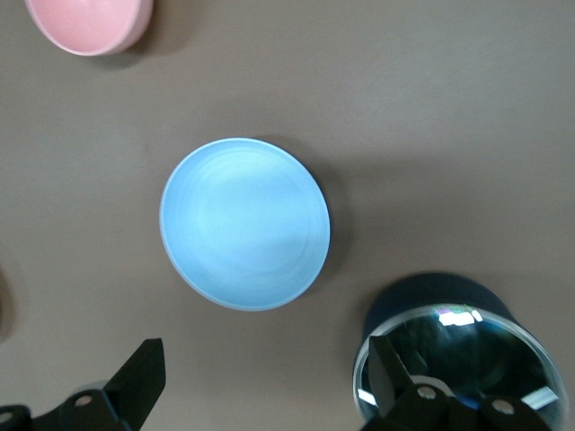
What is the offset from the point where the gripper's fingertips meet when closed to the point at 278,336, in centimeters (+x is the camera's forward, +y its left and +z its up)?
(28.1, 0.3, -9.3)

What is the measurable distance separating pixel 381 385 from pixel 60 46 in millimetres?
448

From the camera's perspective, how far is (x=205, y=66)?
388 mm

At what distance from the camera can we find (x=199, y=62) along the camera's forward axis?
1.274 ft

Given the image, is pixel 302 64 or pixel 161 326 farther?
pixel 161 326

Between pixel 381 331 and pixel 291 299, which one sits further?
pixel 291 299

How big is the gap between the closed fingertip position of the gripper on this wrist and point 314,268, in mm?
232

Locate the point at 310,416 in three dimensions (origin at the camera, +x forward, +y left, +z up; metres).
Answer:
(0.460, -0.027, -0.266)

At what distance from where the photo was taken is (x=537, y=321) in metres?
0.36

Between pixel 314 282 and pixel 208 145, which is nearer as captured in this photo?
pixel 208 145

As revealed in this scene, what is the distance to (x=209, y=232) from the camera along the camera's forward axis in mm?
428

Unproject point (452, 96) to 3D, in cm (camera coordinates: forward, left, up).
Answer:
(33.5, -15.8, 11.7)

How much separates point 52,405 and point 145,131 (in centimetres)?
50.3

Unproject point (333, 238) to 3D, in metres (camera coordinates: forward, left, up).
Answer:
(0.398, -0.050, -0.025)

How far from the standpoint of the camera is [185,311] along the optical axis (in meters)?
0.47

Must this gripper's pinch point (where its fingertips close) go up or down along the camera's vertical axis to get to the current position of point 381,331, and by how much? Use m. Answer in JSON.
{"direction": "down", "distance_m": 0.046}

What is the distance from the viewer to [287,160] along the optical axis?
0.38 m

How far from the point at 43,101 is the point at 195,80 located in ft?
0.73

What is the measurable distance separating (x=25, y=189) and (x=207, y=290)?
12.28 inches

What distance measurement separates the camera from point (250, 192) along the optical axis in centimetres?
40.5

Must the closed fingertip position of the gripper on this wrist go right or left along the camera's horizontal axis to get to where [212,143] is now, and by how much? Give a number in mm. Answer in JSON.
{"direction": "left", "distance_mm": 73}

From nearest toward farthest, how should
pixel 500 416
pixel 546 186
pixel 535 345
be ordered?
pixel 500 416 → pixel 535 345 → pixel 546 186

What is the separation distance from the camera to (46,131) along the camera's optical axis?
0.46m

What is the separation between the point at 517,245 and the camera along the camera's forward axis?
13.78 inches

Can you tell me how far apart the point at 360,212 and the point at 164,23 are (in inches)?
12.00

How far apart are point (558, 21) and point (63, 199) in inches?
23.44

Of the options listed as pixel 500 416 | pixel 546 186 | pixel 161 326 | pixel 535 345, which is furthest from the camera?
pixel 161 326
